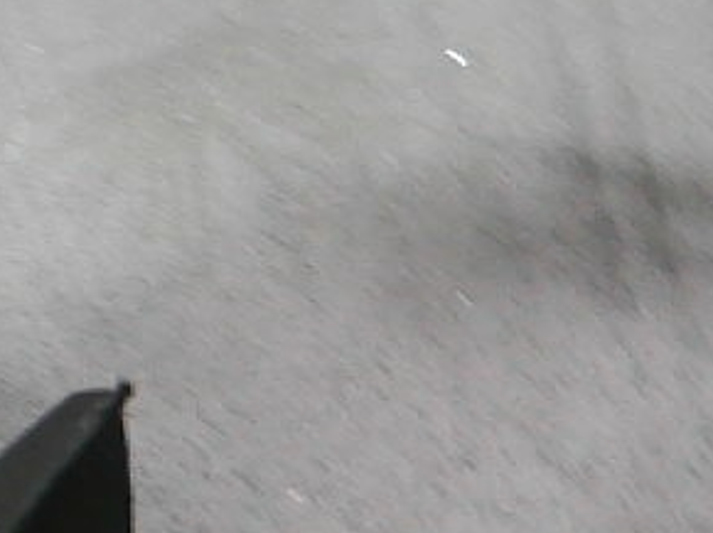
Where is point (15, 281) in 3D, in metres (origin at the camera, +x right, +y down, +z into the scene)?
(-0.172, 0.006, 0.640)

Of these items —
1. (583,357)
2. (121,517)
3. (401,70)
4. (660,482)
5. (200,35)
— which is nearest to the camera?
(121,517)

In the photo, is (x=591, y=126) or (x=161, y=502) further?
(x=591, y=126)

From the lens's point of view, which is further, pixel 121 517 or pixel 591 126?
pixel 591 126

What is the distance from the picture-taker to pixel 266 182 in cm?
63.9

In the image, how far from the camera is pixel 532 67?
0.648 m

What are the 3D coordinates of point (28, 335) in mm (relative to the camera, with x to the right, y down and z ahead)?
(-154, 31, 593)

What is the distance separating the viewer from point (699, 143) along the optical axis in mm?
537

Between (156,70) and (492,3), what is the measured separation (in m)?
0.236

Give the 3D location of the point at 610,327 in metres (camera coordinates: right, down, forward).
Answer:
(0.097, 0.024, 0.457)

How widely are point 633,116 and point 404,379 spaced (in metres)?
0.191

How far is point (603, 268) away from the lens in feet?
1.599

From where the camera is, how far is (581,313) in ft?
1.541

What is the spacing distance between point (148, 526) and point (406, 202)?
7.79 inches

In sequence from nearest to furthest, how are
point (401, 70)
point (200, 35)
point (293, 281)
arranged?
point (293, 281), point (401, 70), point (200, 35)

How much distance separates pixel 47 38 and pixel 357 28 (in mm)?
290

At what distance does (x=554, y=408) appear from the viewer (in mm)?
433

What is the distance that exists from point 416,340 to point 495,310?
0.111 ft

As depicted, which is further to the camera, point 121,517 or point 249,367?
point 249,367

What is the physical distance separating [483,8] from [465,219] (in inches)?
9.07

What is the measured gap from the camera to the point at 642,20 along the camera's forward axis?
25.54 inches

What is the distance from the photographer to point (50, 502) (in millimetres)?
98

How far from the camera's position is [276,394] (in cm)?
49.3
